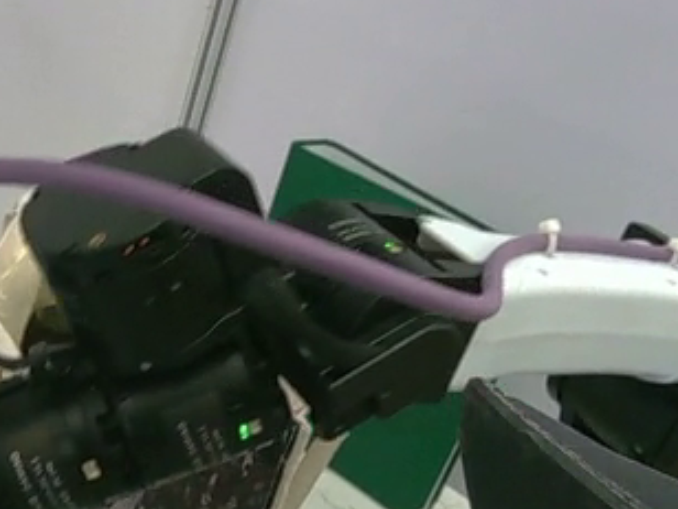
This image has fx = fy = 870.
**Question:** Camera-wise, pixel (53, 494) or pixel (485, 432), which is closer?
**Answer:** pixel (485, 432)

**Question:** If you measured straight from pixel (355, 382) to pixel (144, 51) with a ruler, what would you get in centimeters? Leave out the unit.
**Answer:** 89.0

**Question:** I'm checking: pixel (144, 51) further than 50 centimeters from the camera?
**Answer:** Yes

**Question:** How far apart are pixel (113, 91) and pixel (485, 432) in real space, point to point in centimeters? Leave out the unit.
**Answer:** 101.7

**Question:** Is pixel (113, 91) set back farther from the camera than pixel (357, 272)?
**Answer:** Yes

